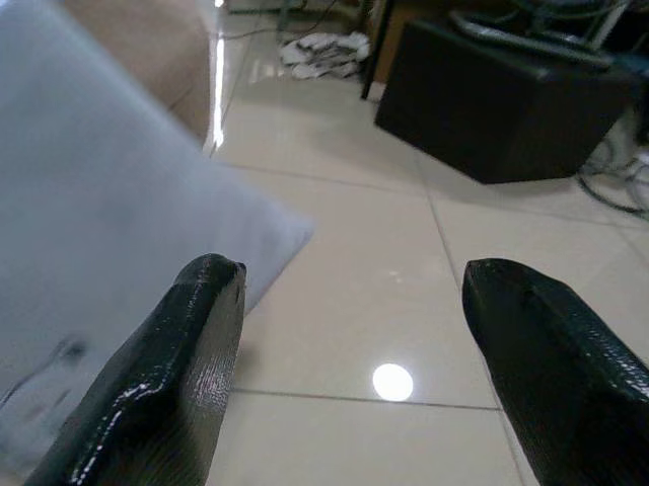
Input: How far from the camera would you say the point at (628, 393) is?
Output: Roughly 2.3 inches
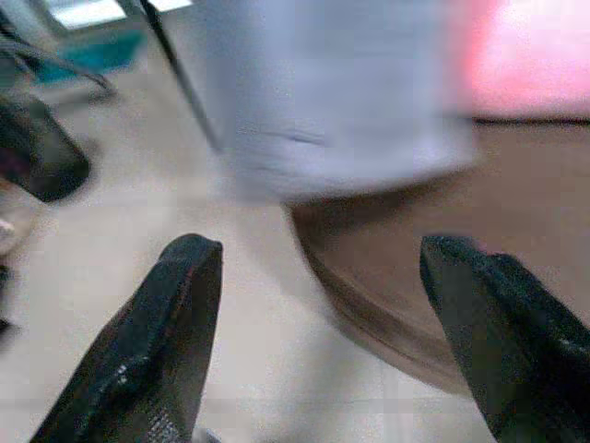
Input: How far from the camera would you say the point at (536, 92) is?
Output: Roughly 16.5 inches
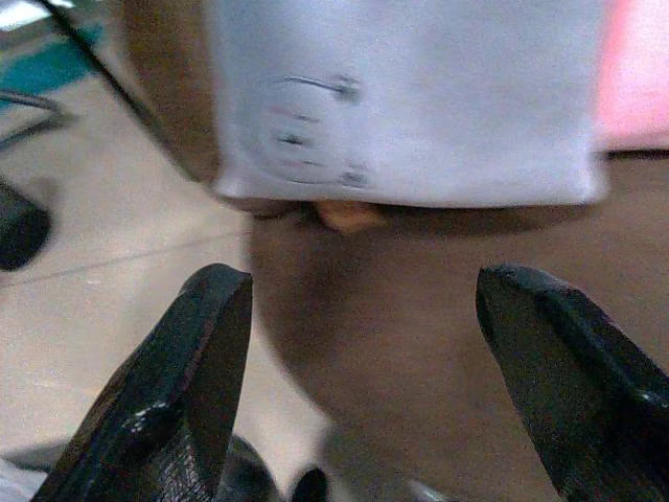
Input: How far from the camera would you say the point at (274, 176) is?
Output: Roughly 11.9 inches
